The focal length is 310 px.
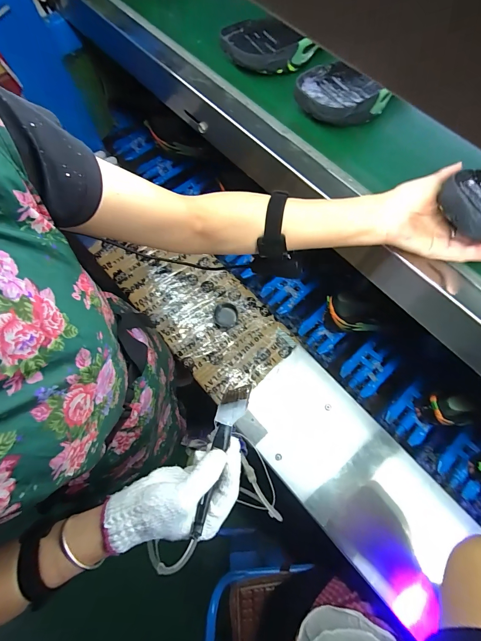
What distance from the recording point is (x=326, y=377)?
2.345ft

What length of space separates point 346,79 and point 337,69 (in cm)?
2.0

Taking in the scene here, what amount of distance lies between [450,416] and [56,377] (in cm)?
70.6

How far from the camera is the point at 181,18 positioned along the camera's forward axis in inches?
22.60

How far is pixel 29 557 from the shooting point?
34.4cm

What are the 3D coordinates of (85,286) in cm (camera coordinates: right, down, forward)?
(-14.7, -3.2, 29.7)

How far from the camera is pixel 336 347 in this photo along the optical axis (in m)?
0.949

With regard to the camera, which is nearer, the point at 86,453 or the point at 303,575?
the point at 86,453

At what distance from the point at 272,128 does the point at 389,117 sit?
18.0 centimetres

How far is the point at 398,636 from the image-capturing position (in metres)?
0.575

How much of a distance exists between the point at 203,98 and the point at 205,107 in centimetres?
1.3

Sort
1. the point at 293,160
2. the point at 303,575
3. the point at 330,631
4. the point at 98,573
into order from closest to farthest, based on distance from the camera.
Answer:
the point at 293,160
the point at 330,631
the point at 303,575
the point at 98,573

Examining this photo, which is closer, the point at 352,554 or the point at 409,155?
the point at 409,155

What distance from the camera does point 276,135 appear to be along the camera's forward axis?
45.9 cm

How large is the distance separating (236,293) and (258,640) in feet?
2.703

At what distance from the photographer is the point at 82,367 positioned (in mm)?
270

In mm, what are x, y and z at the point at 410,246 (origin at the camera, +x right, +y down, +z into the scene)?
(194, -85, 356)

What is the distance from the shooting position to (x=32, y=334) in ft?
0.743

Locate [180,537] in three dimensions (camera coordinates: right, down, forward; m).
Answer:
(-0.062, 0.224, 0.322)

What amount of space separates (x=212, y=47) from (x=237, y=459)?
64.8 centimetres

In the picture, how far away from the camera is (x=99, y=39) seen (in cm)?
61.6

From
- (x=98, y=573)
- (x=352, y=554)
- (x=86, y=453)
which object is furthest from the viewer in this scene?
(x=98, y=573)

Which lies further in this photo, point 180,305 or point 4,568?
point 180,305
